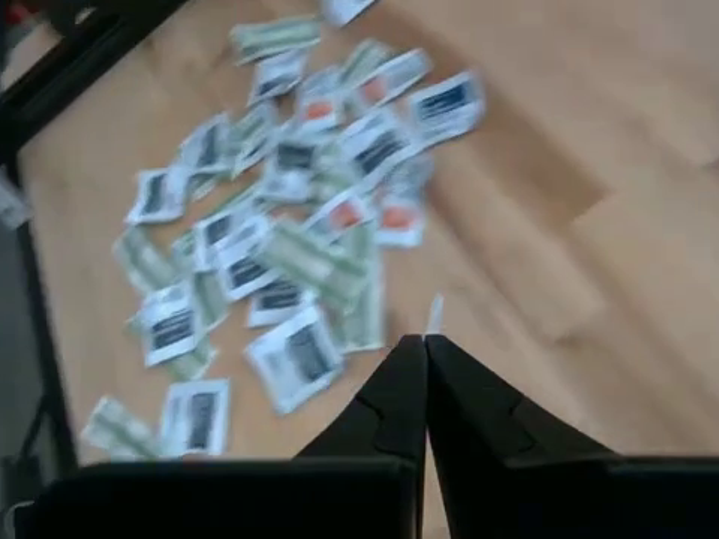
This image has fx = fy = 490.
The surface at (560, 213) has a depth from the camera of 28 centimeters.
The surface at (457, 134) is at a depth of 32 centimeters.
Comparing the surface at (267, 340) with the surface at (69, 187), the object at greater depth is the surface at (69, 187).
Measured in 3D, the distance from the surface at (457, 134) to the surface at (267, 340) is 19 centimeters.
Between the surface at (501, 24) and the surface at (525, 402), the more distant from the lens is the surface at (501, 24).
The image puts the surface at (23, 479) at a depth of 34 centimeters.
